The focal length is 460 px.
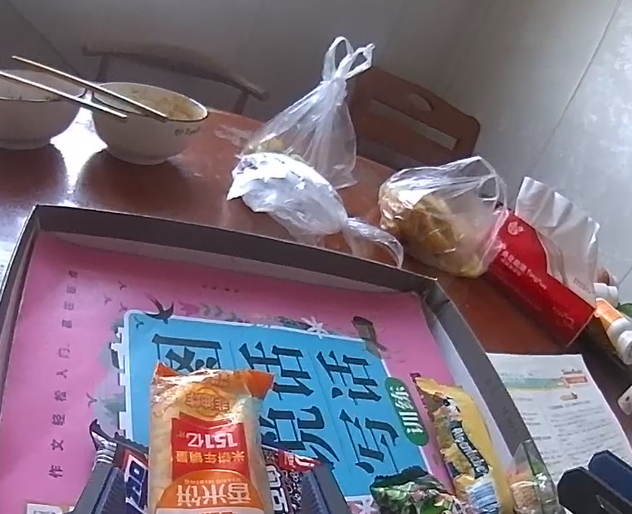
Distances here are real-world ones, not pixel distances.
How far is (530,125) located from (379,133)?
0.425 metres

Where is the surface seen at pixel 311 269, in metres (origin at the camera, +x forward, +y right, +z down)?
(0.332, -0.003, 0.009)

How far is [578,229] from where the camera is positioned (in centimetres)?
53.4

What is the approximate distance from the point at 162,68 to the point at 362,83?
0.516 m

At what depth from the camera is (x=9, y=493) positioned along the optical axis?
127 mm

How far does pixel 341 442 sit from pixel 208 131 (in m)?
0.462

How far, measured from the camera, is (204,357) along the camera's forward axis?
235mm

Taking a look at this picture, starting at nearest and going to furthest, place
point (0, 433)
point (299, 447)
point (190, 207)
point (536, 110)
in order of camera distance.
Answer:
point (0, 433) < point (299, 447) < point (190, 207) < point (536, 110)

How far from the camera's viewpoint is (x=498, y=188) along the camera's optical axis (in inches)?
20.55

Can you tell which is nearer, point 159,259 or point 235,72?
point 159,259

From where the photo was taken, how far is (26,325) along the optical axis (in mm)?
191

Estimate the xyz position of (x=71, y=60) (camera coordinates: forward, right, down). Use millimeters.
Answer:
(1044, -603, -561)

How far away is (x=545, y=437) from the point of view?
354mm

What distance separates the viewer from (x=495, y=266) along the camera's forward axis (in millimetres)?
553

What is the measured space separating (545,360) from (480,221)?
167mm

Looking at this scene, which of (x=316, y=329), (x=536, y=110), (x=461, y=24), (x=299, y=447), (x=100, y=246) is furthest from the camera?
(x=461, y=24)

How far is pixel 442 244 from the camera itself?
49.4cm

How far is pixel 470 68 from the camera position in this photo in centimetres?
135.3

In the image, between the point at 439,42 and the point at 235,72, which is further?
the point at 439,42

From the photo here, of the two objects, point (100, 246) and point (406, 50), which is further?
point (406, 50)

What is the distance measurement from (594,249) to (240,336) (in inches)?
19.21

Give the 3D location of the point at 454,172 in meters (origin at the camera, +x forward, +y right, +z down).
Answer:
(0.527, 0.165, -0.103)

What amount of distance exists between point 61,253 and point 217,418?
15.7cm
